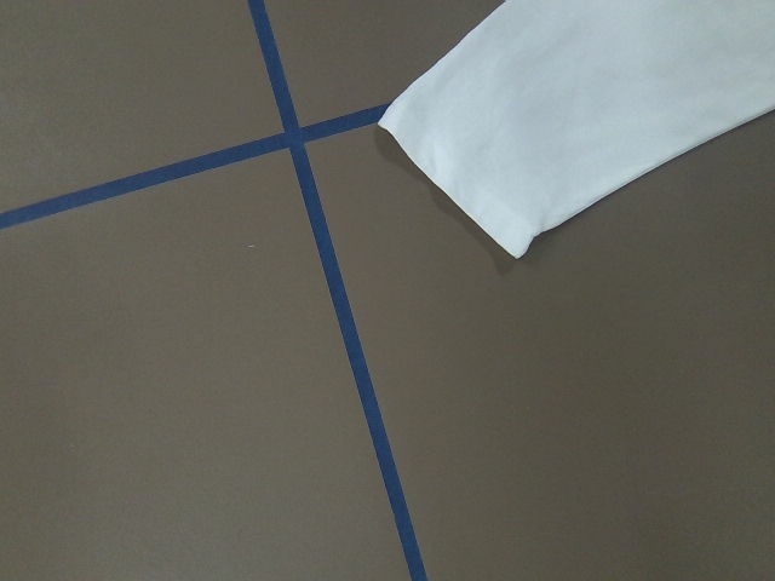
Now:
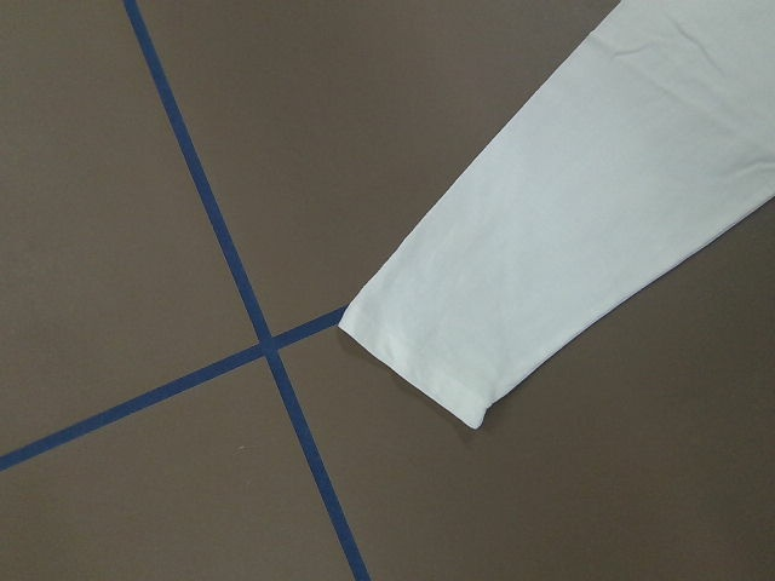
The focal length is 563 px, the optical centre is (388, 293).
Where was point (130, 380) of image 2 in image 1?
[132, 154]
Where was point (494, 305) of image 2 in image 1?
[559, 125]
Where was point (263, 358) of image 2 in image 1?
[286, 150]
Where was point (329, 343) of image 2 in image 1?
[365, 142]
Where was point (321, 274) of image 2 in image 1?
[365, 61]
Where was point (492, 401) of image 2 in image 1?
[540, 230]
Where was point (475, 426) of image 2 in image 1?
[517, 255]
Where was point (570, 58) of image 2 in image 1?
out of view
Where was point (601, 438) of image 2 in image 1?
[651, 288]
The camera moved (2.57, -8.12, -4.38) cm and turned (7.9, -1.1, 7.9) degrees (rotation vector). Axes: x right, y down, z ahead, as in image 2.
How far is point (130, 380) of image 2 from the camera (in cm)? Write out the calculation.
In image 1: (132, 154)
Lens distortion: small
Without the rotation = (132, 154) rotated by (-7.9, 1.1, -7.9) degrees = (139, 269)
Disparity in y = 269 - 380 = -111 px
Pixels from centre = 269 - 293 = -24 px
Depth = (focal length * move down - pixels from centre * move ahead) / disparity = (563 * (-8.12) - (-24) * (-4.38)) / (-111) = (-4571.56 - 105.12) / (-111) = -4676.68 / (-111) = 42.1 cm
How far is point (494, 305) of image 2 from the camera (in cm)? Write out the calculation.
In image 1: (559, 125)
Lens distortion: small
Without the rotation = (559, 125) rotated by (-7.9, 1.1, -7.9) degrees = (546, 184)
Disparity in y = 184 - 305 = -121 px
Pixels from centre = 184 - 293 = -109 px
Depth = (focal length * move down - pixels from centre * move ahead) / disparity = (563 * (-8.12) - (-109) * (-4.38)) / (-121) = (-4571.56 - 477.42) / (-121) = -5048.98 / (-121) = 41.7 cm
